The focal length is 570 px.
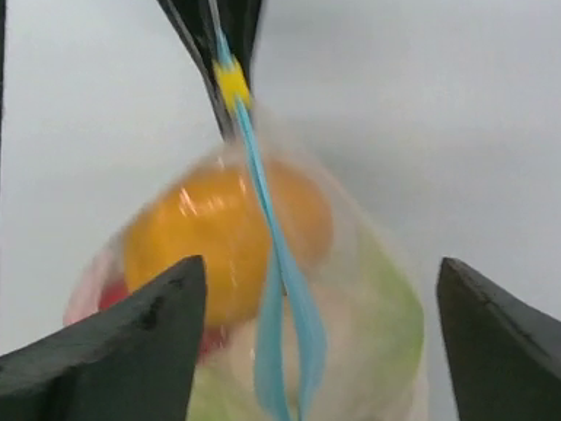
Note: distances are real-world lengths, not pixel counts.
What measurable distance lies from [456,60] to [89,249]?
320 mm

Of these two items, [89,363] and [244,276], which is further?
[244,276]

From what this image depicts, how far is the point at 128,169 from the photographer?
1.352ft

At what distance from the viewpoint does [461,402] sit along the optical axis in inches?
4.94

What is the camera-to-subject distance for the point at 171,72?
0.436m

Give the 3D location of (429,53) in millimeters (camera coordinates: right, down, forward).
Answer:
(122, -130, 462)

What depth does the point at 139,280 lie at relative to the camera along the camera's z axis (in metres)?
0.237

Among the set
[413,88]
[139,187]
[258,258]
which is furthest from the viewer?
[413,88]

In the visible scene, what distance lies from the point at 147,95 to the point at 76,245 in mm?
120

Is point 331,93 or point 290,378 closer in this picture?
point 290,378

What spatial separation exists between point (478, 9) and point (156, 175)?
0.999ft

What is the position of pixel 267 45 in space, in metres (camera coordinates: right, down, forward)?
(-0.010, -0.130, 0.450)

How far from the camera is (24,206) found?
400 millimetres

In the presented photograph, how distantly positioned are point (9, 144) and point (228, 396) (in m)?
0.286

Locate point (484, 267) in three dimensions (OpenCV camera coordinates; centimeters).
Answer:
(15.2, 4.2, 41.6)

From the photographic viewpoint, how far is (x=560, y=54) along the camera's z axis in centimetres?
47.2

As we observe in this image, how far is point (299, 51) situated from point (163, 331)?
14.60 inches

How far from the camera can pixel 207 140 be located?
42.3 cm

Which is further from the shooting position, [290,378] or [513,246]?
[513,246]

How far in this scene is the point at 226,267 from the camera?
0.225m

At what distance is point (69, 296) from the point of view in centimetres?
38.6

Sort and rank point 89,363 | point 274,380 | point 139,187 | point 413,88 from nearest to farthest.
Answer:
point 89,363
point 274,380
point 139,187
point 413,88

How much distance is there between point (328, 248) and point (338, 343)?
1.50 inches
